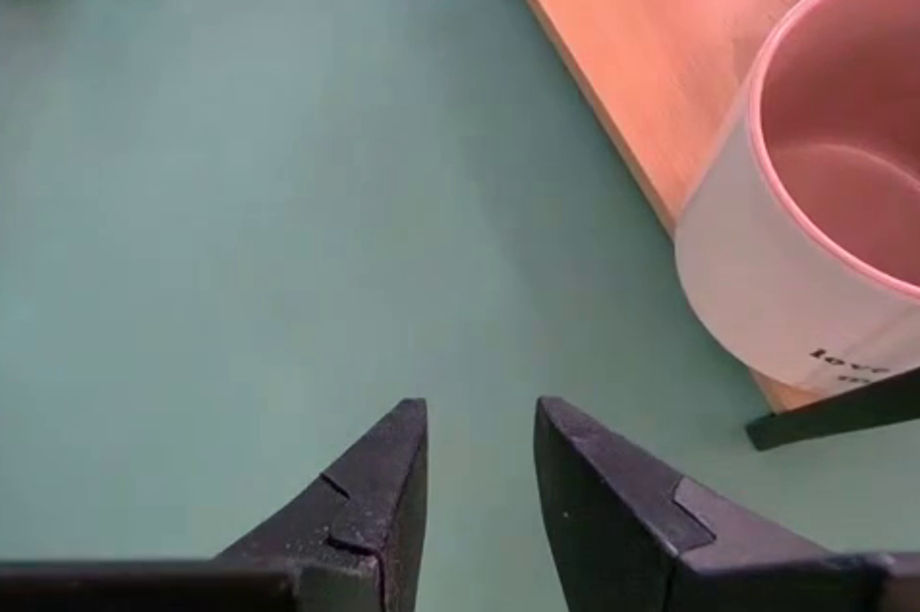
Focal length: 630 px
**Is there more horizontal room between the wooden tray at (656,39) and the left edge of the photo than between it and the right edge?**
yes

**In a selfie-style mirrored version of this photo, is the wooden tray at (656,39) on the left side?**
yes

